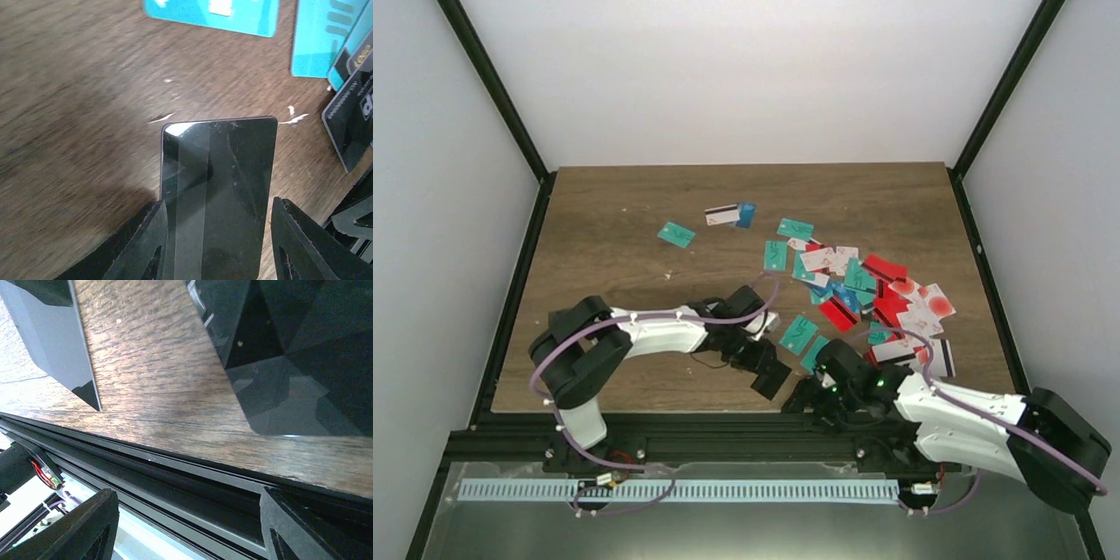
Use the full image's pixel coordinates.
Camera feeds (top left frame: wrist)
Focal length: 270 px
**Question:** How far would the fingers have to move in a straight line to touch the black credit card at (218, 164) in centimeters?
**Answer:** 2 cm

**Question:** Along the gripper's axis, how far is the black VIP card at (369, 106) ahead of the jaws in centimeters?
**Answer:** 8 cm

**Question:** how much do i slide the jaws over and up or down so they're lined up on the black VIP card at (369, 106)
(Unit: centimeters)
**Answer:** Right: 9 cm, then up: 1 cm

